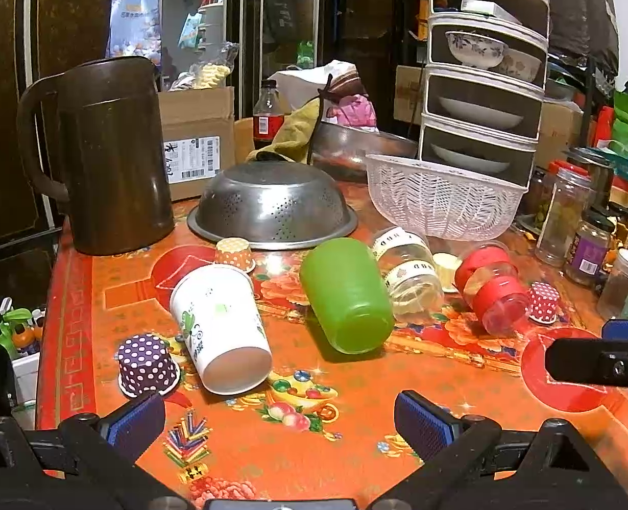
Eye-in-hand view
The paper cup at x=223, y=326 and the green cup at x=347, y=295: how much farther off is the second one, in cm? 4.9 centimeters farther.
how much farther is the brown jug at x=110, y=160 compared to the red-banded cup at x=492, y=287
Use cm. It's 8.9 centimeters farther away.
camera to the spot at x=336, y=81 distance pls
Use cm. 69.1 centimeters.
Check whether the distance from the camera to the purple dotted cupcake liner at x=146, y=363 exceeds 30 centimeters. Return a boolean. False
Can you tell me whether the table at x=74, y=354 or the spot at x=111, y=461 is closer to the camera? The spot at x=111, y=461 is closest.
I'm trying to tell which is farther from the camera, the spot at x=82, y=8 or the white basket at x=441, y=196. That would be the spot at x=82, y=8.
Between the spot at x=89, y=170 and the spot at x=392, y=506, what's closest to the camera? The closer one is the spot at x=392, y=506.
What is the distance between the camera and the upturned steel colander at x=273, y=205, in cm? Estimated at 49.6 centimeters.
